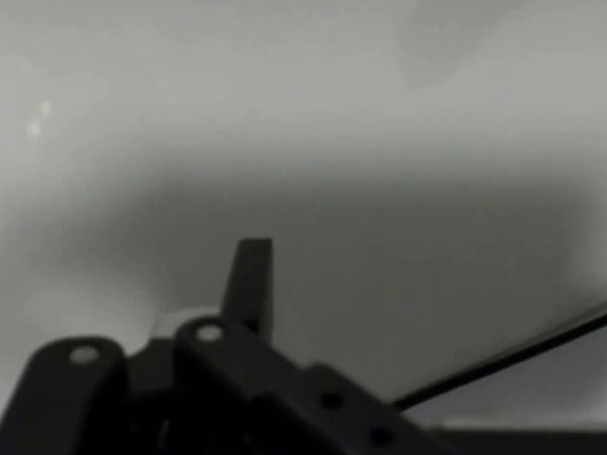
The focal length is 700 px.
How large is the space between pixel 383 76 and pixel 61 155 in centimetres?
9.1

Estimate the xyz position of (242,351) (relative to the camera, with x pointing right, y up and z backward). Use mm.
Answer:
(-9, -19, -112)

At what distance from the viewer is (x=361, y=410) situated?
9.1 centimetres

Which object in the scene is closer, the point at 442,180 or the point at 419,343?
the point at 442,180

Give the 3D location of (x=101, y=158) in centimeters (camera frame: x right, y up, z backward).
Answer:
(-5.6, 1.9, -19.7)

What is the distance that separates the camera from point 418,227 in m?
0.220

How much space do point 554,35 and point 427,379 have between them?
0.430ft

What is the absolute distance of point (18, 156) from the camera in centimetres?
19.5

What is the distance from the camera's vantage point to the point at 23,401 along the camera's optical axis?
0.100 m

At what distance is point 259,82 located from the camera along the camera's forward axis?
189 mm

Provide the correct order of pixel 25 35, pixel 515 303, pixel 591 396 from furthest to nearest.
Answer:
pixel 591 396
pixel 515 303
pixel 25 35

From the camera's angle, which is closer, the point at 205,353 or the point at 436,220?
the point at 205,353

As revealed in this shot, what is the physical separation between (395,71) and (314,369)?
0.112 metres

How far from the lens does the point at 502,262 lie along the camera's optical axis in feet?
0.758

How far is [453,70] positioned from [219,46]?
2.52 inches

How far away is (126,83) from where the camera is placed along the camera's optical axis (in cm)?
18.6

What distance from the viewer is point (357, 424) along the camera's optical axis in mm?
88
